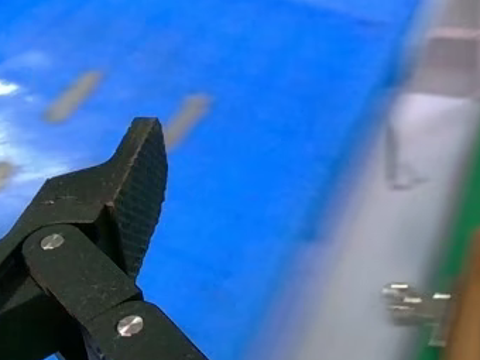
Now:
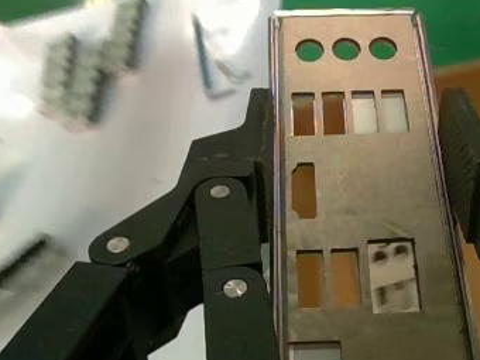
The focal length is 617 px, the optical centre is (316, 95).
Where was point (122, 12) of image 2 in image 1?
hidden
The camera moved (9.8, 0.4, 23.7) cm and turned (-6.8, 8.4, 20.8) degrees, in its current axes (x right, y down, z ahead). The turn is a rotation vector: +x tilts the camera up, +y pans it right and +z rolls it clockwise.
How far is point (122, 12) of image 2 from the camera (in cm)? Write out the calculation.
Same point in image 1: hidden, so can't triangulate
Estimated depth ≈ 72.2 cm
